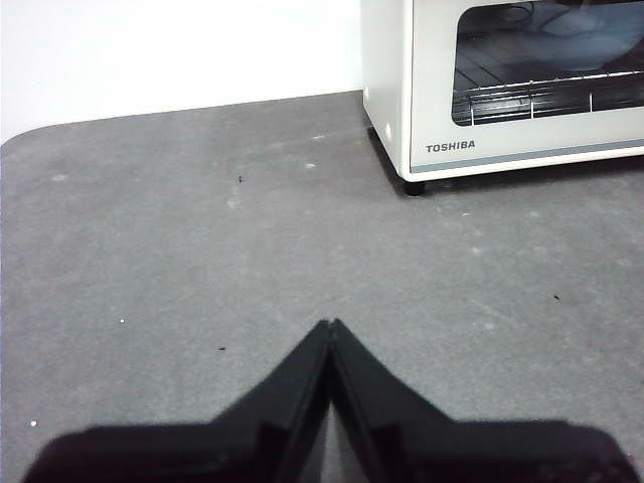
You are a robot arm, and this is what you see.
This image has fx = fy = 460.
(1) depth check: the spot at (250,365) beyond the spot at (250,406)? Yes or no?
Solution: Yes.
(2) Camera distance of the spot at (156,75)?
Solution: 65.4 cm.
(3) Check: the spot at (56,169) nearer than 90 cm to camera? Yes or no?
Solution: Yes.
(4) i need the depth for the spot at (269,304)
Solution: 31.5 cm.
(5) How far into the scene is the spot at (423,385), counting from the camera?
Solution: 25.0 cm.
